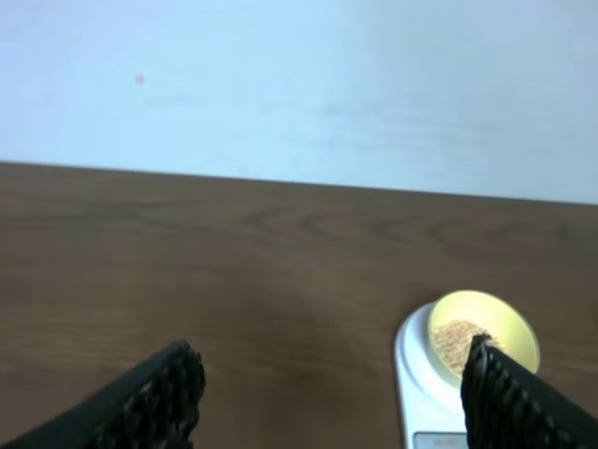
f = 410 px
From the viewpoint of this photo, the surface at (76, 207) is sixty-three centimetres away.
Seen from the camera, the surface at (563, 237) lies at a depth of sixty-six centimetres.
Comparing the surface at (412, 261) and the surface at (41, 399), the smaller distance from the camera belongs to the surface at (41, 399).
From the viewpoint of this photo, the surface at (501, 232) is sixty-six centimetres away.
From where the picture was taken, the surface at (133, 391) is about seven centimetres away.
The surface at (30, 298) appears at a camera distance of fifty-two centimetres.
